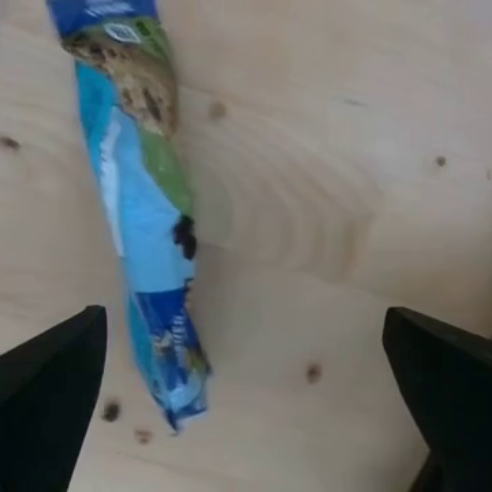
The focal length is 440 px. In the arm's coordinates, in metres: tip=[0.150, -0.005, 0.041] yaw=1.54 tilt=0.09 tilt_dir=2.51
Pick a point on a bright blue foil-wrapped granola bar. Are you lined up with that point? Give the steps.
Bright blue foil-wrapped granola bar: pixel (110, 29)
Where the gripper would land: (227, 263)
Gap right in the picture ≈ -0.034 m
Gap up in the picture ≈ 0.071 m
Picture right, in the arm's axes = (cos(yaw), sin(yaw)) = (cos(1.54), sin(1.54)) = (0.031, 1.000)
Picture up, in the arm's axes = (-sin(yaw), cos(yaw)) = (-1.000, 0.031)
Move = gap right × picture right + gap up × picture up = -0.034 × (0.031, 1.000) + 0.071 × (-1.000, 0.031) = (-0.072, -0.032) m
New position = tip + move = (0.150, -0.005) + (-0.072, -0.032) = (0.078, -0.037) m
Distance to move = √((-0.072)² + (-0.032)²) = 0.079 m
Lined up (within 0.02 m)? 0.079 ≥ 0.02, so no
